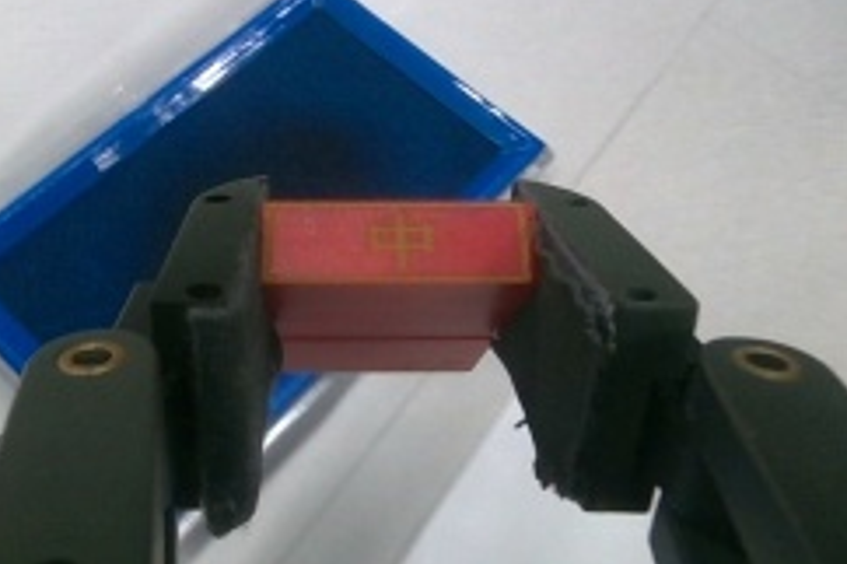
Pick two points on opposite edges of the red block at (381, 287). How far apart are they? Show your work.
True size ≈ 2.9 cm
Opposite edges: (267, 287), (530, 287)
Size in pixels = 530 - 267 = 263 px
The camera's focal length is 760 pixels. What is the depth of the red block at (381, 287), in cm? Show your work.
Distance from the camera = focal length * true size / size in pixels = 760 * 2.9 / 263 = 8.4 cm
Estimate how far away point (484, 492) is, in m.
0.18
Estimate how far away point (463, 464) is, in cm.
18.0
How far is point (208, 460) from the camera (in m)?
0.08
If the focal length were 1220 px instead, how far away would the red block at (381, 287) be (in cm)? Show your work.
Distance from the camera = focal length * true size / size in pixels = 1220 * 2.9 / 263 = 13.5 cm
